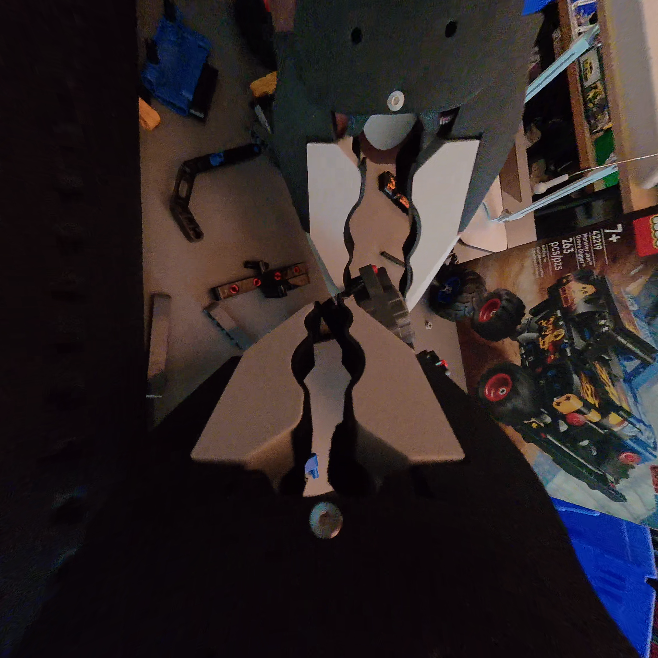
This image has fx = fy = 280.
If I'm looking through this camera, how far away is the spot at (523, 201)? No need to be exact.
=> Looks like 54 cm.
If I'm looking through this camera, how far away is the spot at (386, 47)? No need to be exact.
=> Looks like 9 cm.
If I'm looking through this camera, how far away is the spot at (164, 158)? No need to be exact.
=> Looks like 16 cm.
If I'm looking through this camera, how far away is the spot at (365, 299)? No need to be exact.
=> Looks like 15 cm.
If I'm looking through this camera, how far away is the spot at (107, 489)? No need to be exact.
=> Looks like 12 cm.
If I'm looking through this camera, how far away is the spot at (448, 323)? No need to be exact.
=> Looks like 33 cm.
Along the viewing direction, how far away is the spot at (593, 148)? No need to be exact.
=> About 136 cm.
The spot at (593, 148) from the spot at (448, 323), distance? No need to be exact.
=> Roughly 178 cm.
